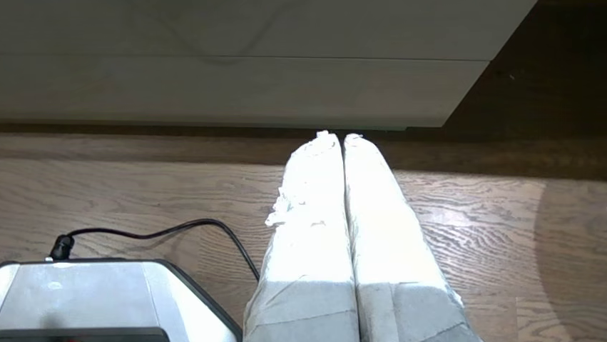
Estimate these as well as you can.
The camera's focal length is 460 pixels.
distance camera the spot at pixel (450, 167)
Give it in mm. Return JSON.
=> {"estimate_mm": 944}
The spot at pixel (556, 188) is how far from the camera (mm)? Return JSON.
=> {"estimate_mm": 934}
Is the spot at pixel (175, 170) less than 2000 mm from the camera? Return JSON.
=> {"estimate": true}
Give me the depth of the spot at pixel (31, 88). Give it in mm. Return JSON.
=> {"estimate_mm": 777}
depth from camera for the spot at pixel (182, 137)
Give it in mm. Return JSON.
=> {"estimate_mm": 971}
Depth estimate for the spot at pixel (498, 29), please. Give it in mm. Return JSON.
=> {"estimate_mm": 572}
